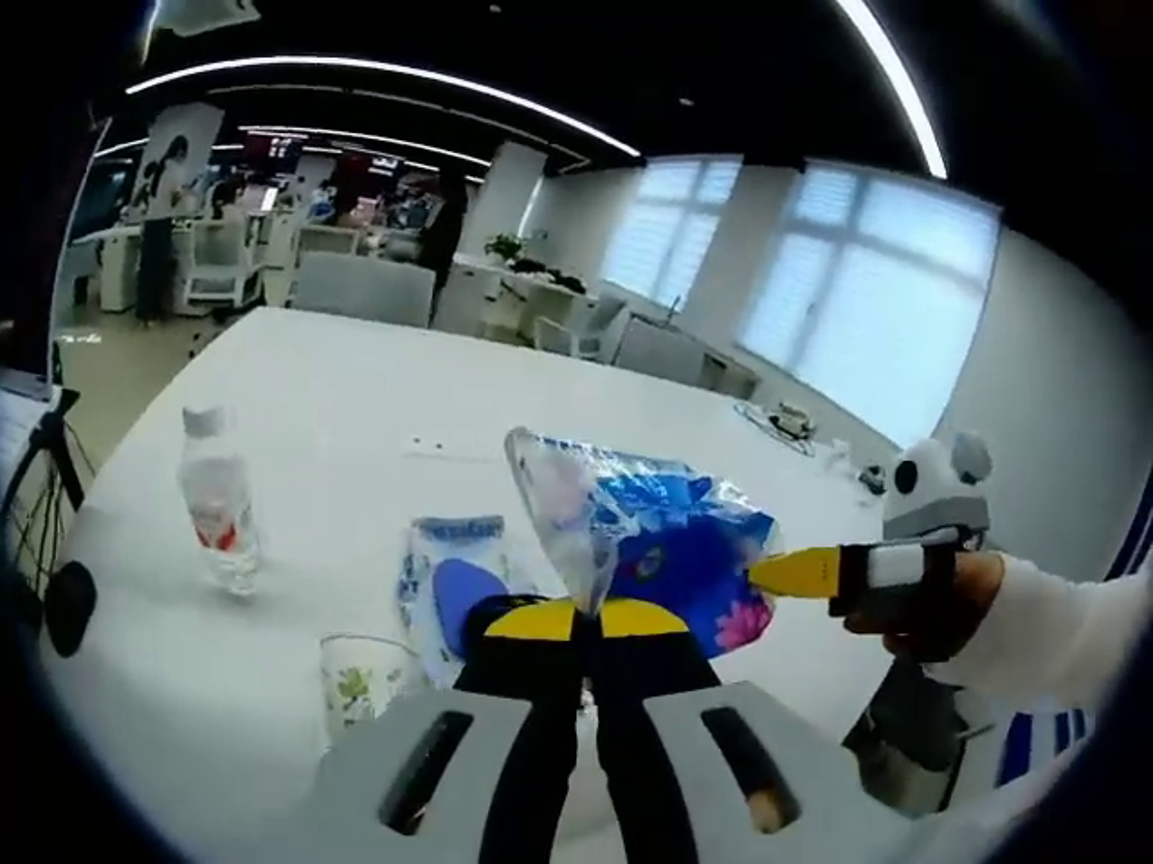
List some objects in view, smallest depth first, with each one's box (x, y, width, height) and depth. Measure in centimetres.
1. white paper cup: [321, 634, 99, 109]; 16.8 cm
2. blue white plastic packet: [396, 515, 143, 174]; 38.0 cm
3. gray office chair: [292, 252, 142, 76]; 92.4 cm
4. gray office chair: [297, 225, 63, 41]; 173.3 cm
5. gray office chair: [614, 317, 90, 68]; 176.8 cm
6. gray office chair: [533, 297, 92, 63]; 281.7 cm
7. green potted plant: [485, 234, 39, 31]; 342.3 cm

